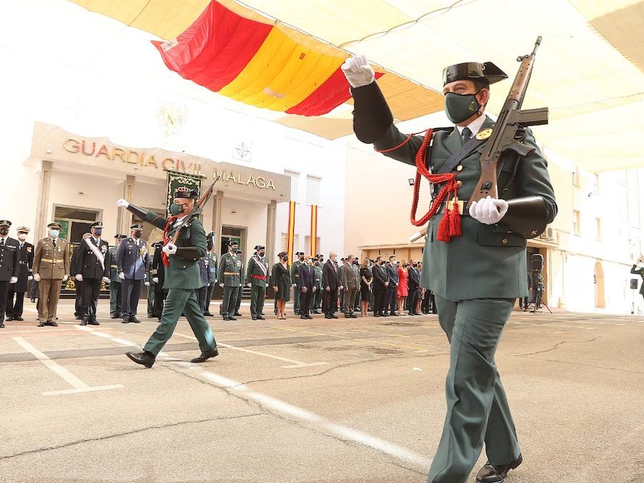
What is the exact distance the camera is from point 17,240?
907 cm

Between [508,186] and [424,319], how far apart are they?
1375cm

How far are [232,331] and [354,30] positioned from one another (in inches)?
230

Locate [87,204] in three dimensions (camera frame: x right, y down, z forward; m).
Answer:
(-8.91, -1.41, 18.77)

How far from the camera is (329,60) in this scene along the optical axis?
987cm

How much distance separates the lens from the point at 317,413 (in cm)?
340

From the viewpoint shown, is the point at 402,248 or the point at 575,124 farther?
the point at 402,248

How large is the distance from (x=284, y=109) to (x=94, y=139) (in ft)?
29.0

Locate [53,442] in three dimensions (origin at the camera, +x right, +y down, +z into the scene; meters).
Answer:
(-1.50, 1.12, 2.75)

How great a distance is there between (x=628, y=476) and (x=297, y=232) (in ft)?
72.1

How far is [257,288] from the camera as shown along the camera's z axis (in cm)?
1278

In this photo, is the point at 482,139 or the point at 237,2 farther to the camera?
the point at 237,2

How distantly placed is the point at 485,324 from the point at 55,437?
2519 millimetres

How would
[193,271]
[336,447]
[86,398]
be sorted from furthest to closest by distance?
1. [193,271]
2. [86,398]
3. [336,447]

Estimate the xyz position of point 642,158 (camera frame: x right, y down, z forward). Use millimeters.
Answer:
(9247, -2382, 13539)

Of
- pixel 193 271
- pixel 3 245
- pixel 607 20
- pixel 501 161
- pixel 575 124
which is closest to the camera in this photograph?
pixel 501 161

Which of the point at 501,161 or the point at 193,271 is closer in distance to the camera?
the point at 501,161

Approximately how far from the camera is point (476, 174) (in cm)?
207

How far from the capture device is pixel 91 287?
975cm

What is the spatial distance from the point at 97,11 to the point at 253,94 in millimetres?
3444

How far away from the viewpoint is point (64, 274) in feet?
30.6

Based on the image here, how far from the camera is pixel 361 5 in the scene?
25.4 feet

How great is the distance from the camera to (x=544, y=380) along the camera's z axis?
4.74 meters
